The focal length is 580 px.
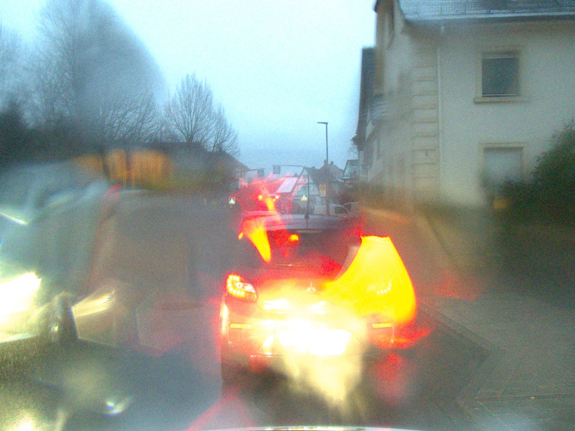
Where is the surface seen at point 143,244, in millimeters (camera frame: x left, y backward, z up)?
(6068, -24530, -1154)

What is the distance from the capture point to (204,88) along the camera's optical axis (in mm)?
46759

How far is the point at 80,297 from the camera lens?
731 centimetres

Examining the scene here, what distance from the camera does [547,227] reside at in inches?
580

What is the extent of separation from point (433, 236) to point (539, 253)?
2.68 meters

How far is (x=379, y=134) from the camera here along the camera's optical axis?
27058 millimetres

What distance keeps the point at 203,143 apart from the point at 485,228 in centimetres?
3436

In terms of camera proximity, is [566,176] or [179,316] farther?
[566,176]

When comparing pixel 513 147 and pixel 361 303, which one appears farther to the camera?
pixel 513 147

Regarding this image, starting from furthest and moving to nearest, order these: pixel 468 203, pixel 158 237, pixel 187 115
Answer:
pixel 187 115 > pixel 158 237 > pixel 468 203

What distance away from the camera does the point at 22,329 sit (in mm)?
6217

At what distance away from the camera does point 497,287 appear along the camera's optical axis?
1079 centimetres

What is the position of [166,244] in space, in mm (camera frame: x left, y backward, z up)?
(5261, -25252, -1215)

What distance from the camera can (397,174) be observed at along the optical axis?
20274mm

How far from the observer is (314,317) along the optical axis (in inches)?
189

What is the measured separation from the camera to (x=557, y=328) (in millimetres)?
7251

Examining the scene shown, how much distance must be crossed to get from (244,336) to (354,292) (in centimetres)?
98

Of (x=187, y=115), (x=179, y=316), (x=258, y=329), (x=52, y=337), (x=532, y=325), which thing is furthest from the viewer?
(x=187, y=115)

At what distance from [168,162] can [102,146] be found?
8.31 meters

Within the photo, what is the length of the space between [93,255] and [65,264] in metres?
1.07

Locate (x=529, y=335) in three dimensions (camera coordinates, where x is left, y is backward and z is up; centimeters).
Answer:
(-290, -695, -137)

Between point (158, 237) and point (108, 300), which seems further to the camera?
point (158, 237)

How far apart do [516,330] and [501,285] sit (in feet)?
12.9
